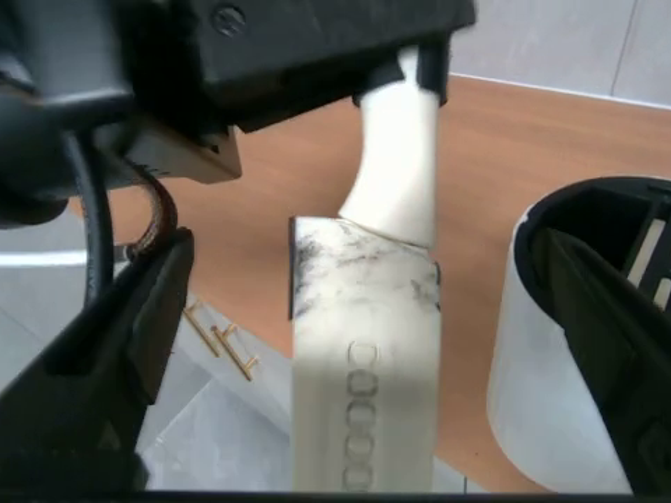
[request] The white holder at <523, 377> — depth in inches?
[reply] 11.4
[request] what is distance of pixel <463, 220> to the camera
Report lengths in inches.
[reply] 24.1
[request] Estimate how far from the lens pixel <295, 208> is. Report lengths in inches.
[reply] 27.8
[request] How far away does pixel <193, 428> sit from the point where this was shot in inches?
[reply] 55.3
